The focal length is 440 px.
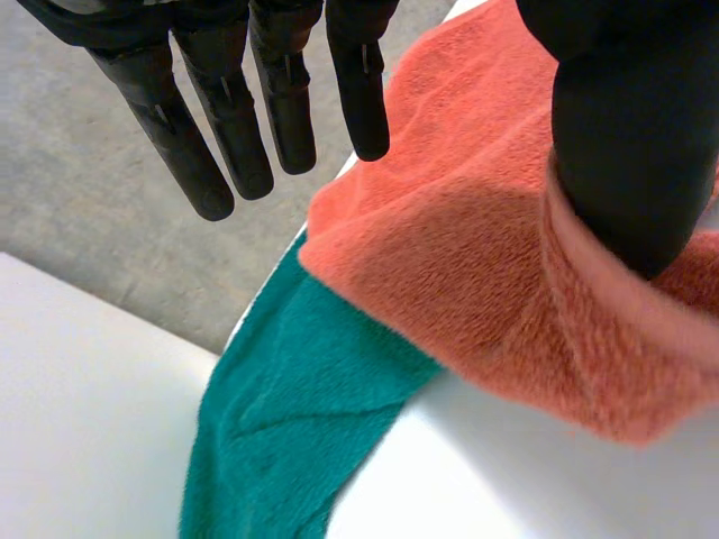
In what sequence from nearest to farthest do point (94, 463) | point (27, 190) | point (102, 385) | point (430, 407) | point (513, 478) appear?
point (513, 478)
point (430, 407)
point (94, 463)
point (102, 385)
point (27, 190)

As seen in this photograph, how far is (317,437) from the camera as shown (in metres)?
0.22

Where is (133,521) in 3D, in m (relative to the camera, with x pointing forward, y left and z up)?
(0.294, 0.153, -0.167)

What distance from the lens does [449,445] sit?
7.15 inches

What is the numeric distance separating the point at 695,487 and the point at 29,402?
401mm

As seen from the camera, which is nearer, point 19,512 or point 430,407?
point 430,407

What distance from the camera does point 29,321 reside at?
1.345 ft

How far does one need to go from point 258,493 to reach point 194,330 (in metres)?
0.39

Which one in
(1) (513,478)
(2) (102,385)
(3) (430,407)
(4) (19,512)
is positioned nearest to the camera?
(1) (513,478)

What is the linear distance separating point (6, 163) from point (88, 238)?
108 millimetres

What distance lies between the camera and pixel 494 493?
15.7cm

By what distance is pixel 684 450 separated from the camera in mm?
125

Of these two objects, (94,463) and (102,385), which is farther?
(102,385)

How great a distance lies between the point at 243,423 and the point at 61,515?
0.13 m

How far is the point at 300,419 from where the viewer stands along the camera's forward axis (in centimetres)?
23.3

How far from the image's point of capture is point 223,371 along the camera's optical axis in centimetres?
42.1

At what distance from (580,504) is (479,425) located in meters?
0.05

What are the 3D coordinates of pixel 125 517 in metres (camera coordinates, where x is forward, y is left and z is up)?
(0.293, 0.158, -0.164)

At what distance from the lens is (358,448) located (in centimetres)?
21.5

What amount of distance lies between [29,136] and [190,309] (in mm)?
259

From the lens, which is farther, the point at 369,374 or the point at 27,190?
the point at 27,190

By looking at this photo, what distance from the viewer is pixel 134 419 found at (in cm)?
37.9

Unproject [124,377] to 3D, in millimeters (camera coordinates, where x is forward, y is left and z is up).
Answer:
(421, 227, -101)
